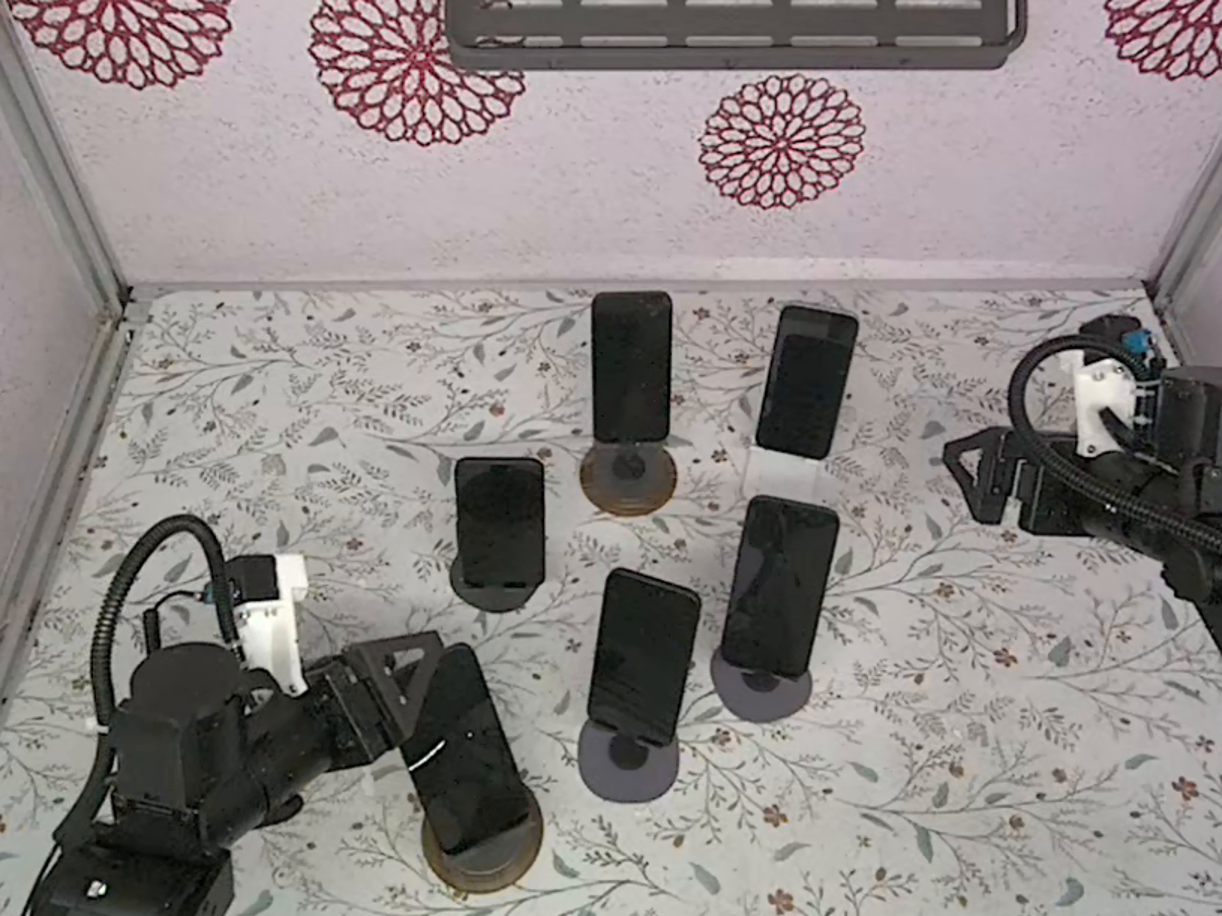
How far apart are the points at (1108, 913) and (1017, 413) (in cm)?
42.8
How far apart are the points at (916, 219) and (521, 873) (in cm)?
79.3
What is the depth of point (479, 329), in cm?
121.0
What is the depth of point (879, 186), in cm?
119.5
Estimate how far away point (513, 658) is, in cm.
96.0
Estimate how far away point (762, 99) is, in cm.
111.2
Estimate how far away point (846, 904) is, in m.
0.832
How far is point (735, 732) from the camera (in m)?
0.914
